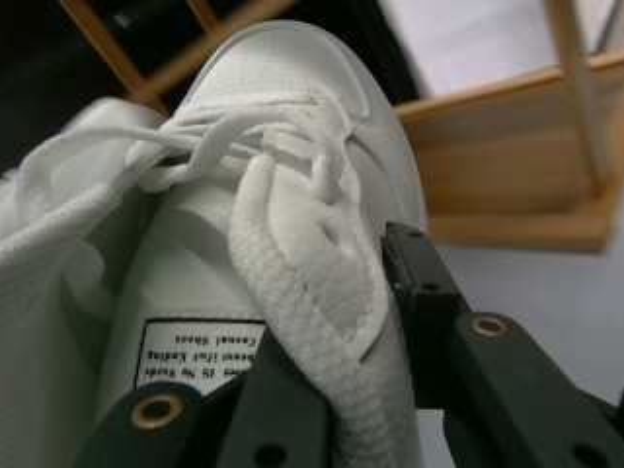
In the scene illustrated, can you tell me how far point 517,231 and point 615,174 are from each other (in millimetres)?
64

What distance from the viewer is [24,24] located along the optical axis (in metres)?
1.158

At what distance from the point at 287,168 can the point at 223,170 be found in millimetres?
33

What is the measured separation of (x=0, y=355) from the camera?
82 mm

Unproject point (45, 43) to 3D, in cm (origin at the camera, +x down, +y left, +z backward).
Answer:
(-51.9, 72.4, -118.4)

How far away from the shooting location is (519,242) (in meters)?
0.252

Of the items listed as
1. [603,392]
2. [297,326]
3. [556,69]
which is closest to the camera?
[297,326]

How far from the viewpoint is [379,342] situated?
69 mm

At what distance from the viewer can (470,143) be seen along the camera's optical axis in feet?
1.214

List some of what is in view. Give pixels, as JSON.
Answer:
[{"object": "printed label", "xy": [203, 355]}]

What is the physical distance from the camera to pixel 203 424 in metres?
0.061

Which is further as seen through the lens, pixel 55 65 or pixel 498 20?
pixel 498 20

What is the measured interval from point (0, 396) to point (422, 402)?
8.0cm

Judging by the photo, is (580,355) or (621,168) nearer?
(580,355)

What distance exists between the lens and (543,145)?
12.21 inches

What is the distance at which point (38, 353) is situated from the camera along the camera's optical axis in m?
0.091

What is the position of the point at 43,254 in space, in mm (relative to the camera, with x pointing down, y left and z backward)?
(4, 53, -86)
